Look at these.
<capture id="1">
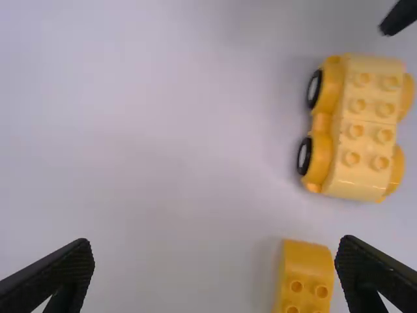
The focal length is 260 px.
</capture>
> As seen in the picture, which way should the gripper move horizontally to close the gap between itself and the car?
right
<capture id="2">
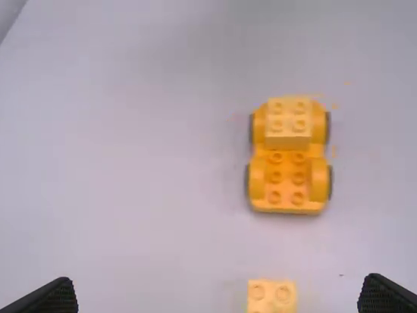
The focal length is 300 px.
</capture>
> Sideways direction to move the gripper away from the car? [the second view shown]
left
